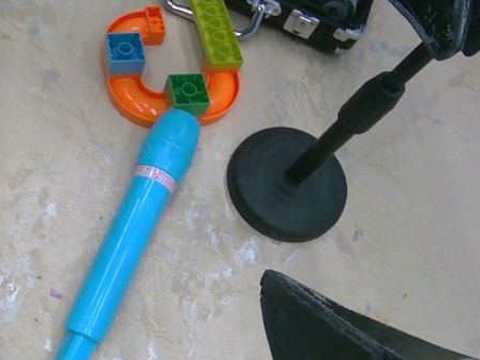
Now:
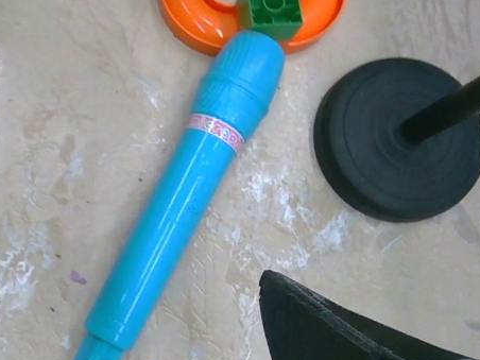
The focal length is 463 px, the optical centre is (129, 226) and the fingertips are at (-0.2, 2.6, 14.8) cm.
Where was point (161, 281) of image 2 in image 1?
[121, 287]
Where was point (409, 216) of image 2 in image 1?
[301, 236]
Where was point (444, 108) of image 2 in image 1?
[308, 157]
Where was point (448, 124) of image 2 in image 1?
[314, 168]
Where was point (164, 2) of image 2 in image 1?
[111, 91]
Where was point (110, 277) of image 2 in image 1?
[82, 287]
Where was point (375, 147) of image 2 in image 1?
[270, 188]
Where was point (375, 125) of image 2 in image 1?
[269, 173]
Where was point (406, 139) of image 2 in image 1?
[290, 181]
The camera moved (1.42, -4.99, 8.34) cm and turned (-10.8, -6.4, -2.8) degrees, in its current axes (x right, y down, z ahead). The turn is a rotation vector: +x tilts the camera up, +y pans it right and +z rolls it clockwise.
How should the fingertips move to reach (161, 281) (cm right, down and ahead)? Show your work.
Same point in image 1: (121, 287)
Lens distortion: small
Corrected for the turn = (121, 287) rotated by (10.8, 6.4, 2.8) degrees = (172, 200)
Disparity in y = 200 - 281 = -81 px
Pixels from centre = 200 - 226 = -26 px
Depth = (focal length * move down - pixels from centre * move ahead) / disparity = (463 * (-4.99) - (-26) * 8.34) / (-81) = (-2310.37 - (-216.84)) / (-81) = -2093.53 / (-81) = 25.8 cm
Right of the camera = (x - centre x) * depth / focal length = (161 - 129) * 25.8 / 463 = 1.8 cm
Down from the camera = (y - centre y) * depth / focal length = (281 - 226) * 25.8 / 463 = 3.1 cm
Offset = (right, down, depth) - fingertips = (1.8, 3.1, 25.8) - (-0.2, 2.6, 14.8) = (2.0, 0.5, 11.0) cm
Between the fingers? no
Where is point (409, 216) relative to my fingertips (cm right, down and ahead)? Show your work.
Same point in image 1: (301, 236)
Lens distortion: small
Corrected for the turn = (301, 236) rotated by (10.8, 6.4, 2.8) degrees = (367, 157)
Disparity in y = 157 - 216 = -59 px
Pixels from centre = 157 - 226 = -69 px
Depth = (focal length * move down - pixels from centre * move ahead) / disparity = (463 * (-4.99) - (-69) * 8.34) / (-59) = (-2310.37 - (-575.46)) / (-59) = -1734.91 / (-59) = 29.4 cm
Right of the camera ≈ 17.9 cm
Down from the camera ≈ -0.7 cm
Offset = (right, down, depth) - fingertips = (17.9, -0.7, 29.4) - (-0.2, 2.6, 14.8) = (18.1, -3.3, 14.6) cm
Between the fingers? no
